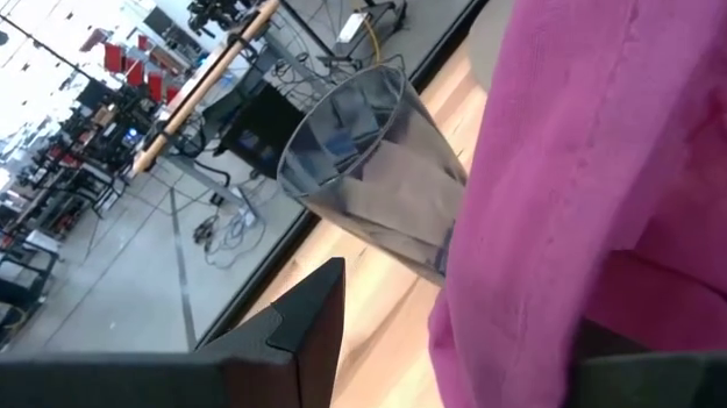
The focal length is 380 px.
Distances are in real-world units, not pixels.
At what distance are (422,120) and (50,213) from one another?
248.39 inches

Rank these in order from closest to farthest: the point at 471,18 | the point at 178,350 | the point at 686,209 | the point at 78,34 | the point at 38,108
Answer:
the point at 686,209
the point at 471,18
the point at 178,350
the point at 78,34
the point at 38,108

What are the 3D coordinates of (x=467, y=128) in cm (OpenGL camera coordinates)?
(10.4, 7.6, -37.8)

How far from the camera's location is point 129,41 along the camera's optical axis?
3796 millimetres

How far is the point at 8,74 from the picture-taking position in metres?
3.760

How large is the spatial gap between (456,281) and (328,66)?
3.079 metres

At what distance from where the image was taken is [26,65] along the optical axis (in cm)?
377.4

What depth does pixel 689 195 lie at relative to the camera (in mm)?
193

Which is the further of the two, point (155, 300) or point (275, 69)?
point (155, 300)

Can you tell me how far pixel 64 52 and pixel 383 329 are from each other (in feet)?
15.614

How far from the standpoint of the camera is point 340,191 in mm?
176

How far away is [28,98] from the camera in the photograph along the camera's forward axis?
12.845ft

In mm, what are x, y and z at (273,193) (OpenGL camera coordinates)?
(-615, 71, -2593)

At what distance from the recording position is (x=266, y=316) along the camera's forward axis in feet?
0.222

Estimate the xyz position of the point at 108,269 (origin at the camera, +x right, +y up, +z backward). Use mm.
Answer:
(-2888, -739, -4224)

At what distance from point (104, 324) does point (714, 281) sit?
4108mm

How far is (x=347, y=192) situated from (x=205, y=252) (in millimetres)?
2883

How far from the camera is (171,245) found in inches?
131.58

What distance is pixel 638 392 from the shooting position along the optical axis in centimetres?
4.2

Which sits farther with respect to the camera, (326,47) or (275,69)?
(326,47)

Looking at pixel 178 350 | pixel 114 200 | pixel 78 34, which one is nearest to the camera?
pixel 178 350

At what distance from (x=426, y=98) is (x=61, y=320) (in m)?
5.379

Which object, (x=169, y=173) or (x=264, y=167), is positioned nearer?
(x=264, y=167)
